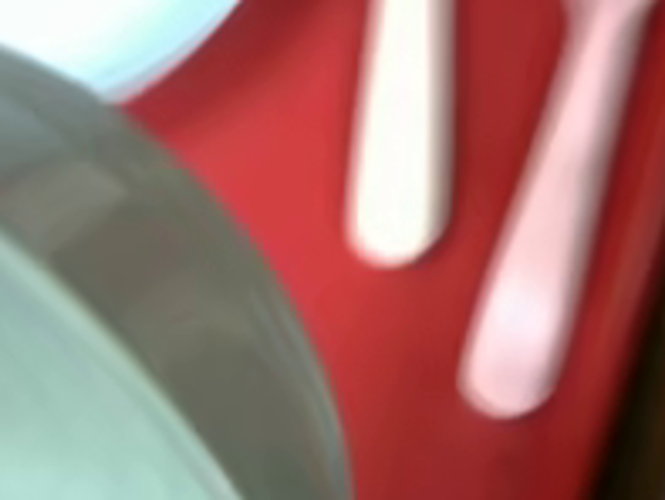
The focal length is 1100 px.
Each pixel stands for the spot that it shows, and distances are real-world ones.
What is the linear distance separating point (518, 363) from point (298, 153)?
0.073 metres

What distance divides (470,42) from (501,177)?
0.110 feet

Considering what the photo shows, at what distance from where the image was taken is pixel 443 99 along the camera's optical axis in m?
0.262

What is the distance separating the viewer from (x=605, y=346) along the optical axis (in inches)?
10.34

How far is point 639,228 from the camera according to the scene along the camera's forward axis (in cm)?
26.1

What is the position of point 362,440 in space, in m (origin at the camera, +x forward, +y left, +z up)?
(0.267, -0.008, -0.046)

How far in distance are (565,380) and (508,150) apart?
57 mm

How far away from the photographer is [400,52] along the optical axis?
0.258 metres

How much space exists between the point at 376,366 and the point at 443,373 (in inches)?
0.65

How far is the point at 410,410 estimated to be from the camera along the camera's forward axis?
0.875 ft

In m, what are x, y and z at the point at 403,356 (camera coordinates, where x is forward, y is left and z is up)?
(0.266, -0.017, -0.026)

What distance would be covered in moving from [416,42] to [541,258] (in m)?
0.059

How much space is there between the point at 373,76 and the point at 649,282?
0.272 ft

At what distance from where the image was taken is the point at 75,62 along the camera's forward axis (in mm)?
261

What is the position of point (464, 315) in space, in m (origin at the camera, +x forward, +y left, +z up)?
(0.266, -0.032, -0.016)

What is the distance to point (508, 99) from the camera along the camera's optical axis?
0.265 metres

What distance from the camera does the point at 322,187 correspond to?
0.266m

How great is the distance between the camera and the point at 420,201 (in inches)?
10.29
